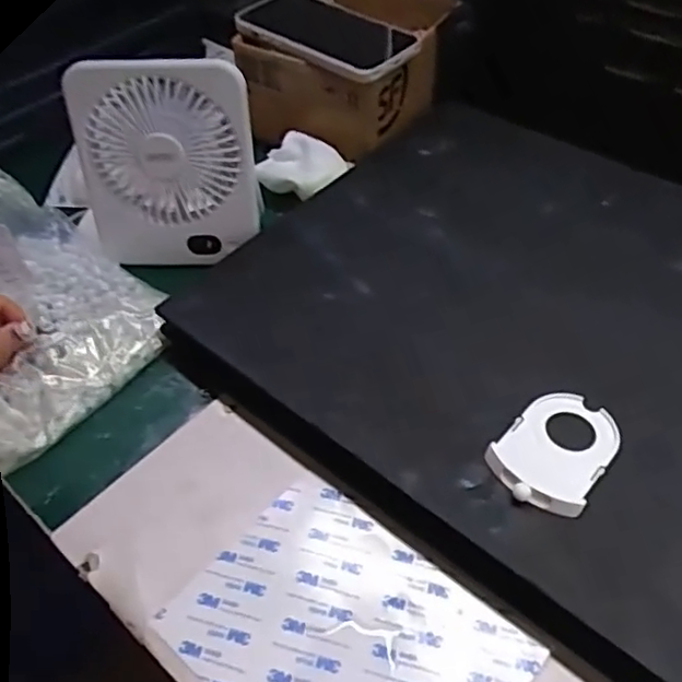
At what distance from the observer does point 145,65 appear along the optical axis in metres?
0.502

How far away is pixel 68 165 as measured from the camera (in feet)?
2.111

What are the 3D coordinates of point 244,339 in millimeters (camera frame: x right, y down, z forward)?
(-68, -1, 486)

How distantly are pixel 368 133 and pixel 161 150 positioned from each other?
0.206 meters

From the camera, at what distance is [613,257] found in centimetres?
50.2

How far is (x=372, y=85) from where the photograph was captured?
59.1 centimetres

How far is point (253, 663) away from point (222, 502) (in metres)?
0.101

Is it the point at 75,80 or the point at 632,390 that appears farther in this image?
the point at 75,80

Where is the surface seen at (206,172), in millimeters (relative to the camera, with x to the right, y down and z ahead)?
(-105, -132, 540)

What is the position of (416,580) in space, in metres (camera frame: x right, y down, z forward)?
(0.044, 0.138, 0.400)

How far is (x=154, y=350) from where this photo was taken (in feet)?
1.700

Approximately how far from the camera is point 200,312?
502mm

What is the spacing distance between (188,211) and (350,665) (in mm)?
362

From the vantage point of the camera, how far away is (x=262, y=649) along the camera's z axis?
0.377 metres

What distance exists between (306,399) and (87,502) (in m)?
0.154

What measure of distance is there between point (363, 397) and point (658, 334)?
7.55 inches

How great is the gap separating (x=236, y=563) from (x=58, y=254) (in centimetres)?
31.4

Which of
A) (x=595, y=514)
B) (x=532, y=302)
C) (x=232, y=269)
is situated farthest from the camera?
(x=232, y=269)

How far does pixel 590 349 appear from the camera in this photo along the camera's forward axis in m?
0.437

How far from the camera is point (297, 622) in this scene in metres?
0.386

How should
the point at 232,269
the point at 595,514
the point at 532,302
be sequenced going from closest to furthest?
the point at 595,514, the point at 532,302, the point at 232,269

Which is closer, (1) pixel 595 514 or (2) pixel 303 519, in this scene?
(1) pixel 595 514

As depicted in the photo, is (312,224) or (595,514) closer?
(595,514)
